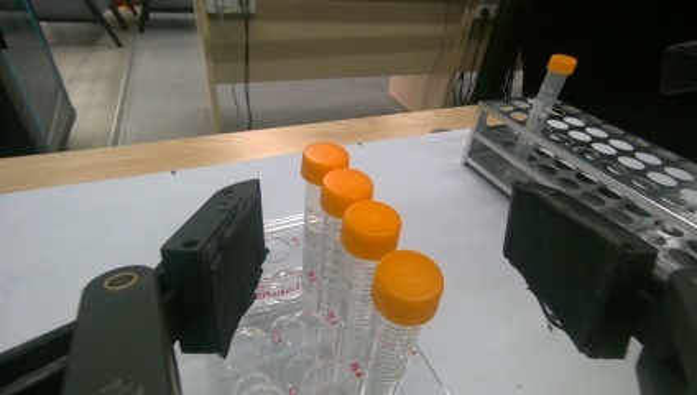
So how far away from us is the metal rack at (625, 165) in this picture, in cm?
27.4 cm
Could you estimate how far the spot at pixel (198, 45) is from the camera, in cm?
299.6 cm
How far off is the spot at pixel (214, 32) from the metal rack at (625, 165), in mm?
1393 mm
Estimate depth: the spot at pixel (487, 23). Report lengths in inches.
64.8 in
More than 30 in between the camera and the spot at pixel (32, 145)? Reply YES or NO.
YES
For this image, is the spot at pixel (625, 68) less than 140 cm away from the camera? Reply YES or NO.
YES
